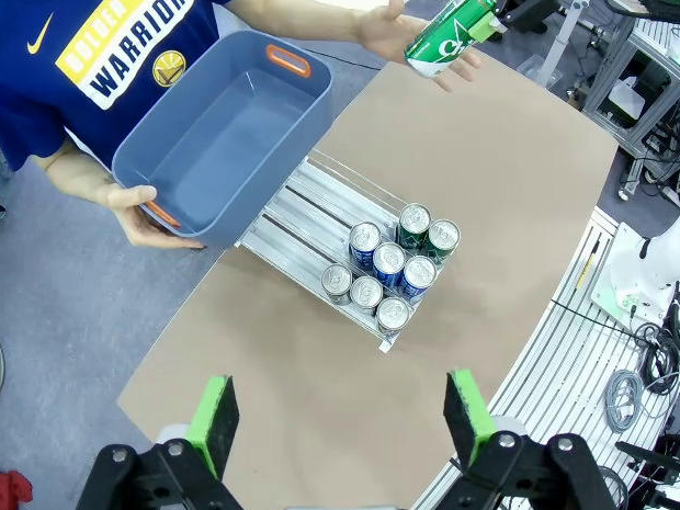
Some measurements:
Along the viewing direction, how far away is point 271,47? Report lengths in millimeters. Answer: 523
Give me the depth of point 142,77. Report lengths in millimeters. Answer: 549
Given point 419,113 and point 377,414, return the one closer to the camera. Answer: point 377,414
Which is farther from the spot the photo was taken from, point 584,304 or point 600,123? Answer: point 600,123
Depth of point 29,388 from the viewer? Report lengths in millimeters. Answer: 1585
